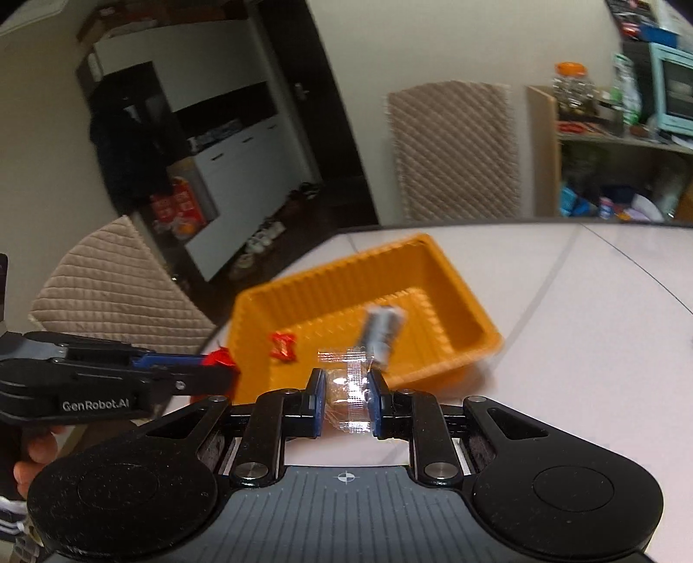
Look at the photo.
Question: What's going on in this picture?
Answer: Two black grippers are holding small wrapped items near an orange tray on a white table, with quilted chairs and a hallway behind.

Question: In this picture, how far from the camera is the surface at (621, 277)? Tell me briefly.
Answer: The z-distance from the camera to the surface at (621, 277) is 32.4 cm.

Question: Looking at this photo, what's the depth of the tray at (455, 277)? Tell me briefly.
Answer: Seen from the camera, the tray at (455, 277) lies at a depth of 33.0 cm.

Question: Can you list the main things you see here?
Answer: Grippers, tray, small packets, table, chairs, shelves, shoes

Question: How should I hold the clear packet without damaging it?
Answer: Grip it gently, without squeezing hard

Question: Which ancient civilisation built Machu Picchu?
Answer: The Inca

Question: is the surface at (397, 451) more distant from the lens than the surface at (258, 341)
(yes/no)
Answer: No.

